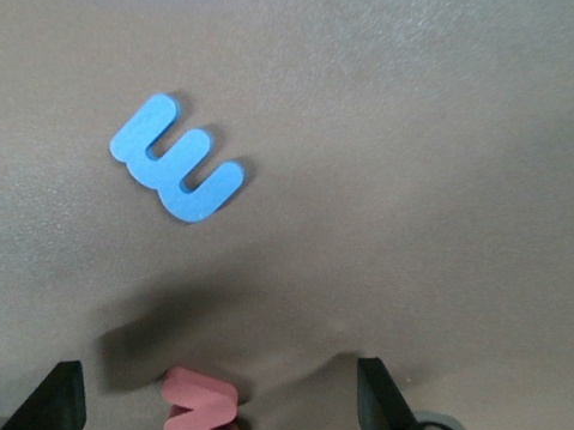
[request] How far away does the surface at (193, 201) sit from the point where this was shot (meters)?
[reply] 0.136 m.
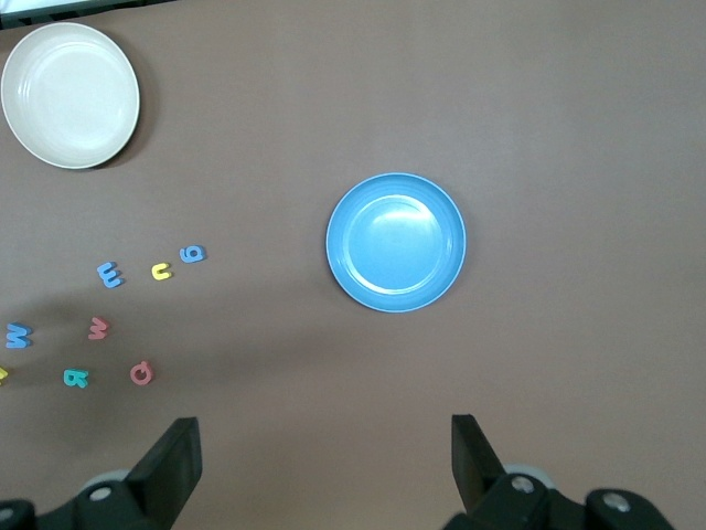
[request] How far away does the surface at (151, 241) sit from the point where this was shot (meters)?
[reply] 0.638 m.
